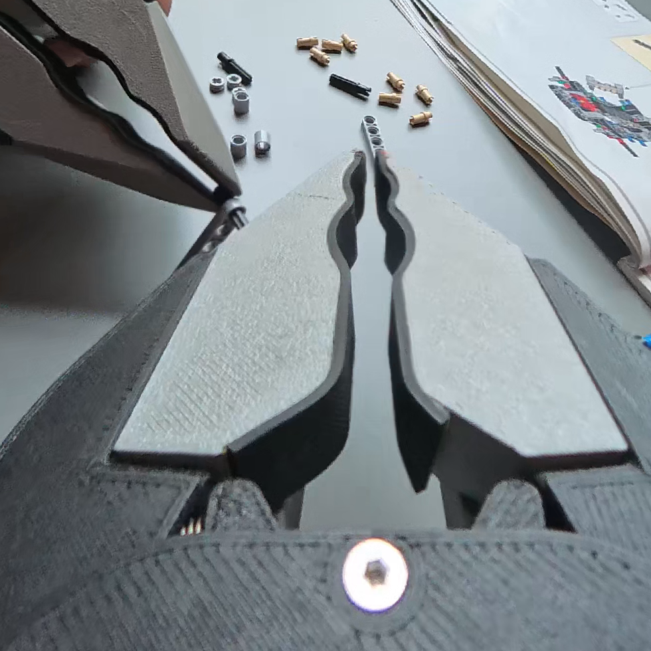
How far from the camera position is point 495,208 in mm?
240

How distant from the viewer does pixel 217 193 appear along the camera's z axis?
17.6 centimetres

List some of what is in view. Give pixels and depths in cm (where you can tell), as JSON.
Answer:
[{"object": "beam", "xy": [372, 131], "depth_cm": 25.3}, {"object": "axle", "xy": [226, 222]}]

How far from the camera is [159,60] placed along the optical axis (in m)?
0.15

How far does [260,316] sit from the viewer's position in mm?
86

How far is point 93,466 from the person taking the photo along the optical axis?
7.1cm

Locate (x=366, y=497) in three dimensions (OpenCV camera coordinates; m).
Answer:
(0.014, 0.048, 0.177)

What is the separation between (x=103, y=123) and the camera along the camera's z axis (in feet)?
0.52

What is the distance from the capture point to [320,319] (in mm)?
85

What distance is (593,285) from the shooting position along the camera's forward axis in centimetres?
22.5

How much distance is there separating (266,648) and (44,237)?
193mm

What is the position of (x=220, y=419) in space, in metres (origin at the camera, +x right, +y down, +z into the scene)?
(-0.013, 0.010, 0.074)

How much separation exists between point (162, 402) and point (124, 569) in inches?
0.87
